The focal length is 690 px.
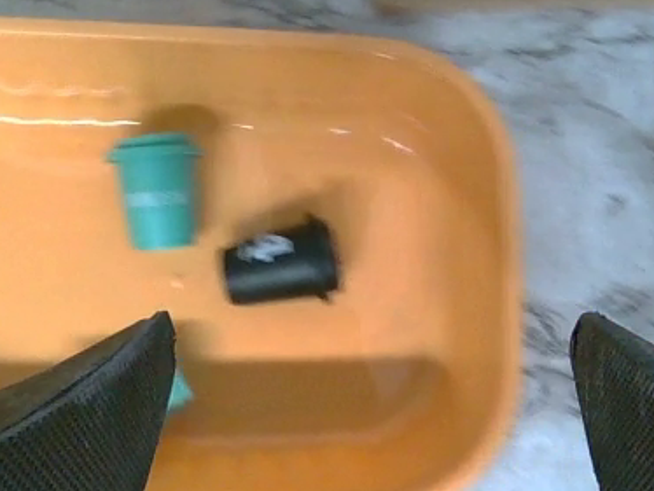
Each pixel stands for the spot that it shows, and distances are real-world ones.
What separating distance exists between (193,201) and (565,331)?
0.17m

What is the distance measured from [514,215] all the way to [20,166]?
0.20m

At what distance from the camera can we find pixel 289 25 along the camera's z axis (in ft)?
1.01

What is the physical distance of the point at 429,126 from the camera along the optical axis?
0.902 feet

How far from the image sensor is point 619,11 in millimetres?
320

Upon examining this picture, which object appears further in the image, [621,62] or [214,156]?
[621,62]

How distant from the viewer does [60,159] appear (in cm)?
28.7

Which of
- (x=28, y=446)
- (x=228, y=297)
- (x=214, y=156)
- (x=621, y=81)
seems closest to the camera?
(x=28, y=446)

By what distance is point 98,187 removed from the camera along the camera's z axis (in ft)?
0.94

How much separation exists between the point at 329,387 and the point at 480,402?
0.225 feet

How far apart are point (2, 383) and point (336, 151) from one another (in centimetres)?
16.3

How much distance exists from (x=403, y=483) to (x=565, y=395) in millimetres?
103

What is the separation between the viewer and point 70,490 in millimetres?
103

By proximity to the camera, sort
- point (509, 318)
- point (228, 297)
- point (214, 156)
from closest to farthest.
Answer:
point (509, 318), point (228, 297), point (214, 156)

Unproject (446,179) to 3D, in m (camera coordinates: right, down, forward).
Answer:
(0.050, -0.028, 0.284)

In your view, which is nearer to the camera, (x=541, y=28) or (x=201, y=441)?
(x=201, y=441)

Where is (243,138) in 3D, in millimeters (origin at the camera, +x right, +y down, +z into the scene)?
(-34, -45, 293)

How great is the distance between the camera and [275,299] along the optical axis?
27.0cm

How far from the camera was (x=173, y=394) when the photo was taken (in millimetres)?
260

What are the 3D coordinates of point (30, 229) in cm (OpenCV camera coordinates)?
(-11.8, -0.6, 28.4)

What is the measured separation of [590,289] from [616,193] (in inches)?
1.86

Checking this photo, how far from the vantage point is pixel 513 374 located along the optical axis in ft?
0.75

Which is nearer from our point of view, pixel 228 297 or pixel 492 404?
pixel 492 404
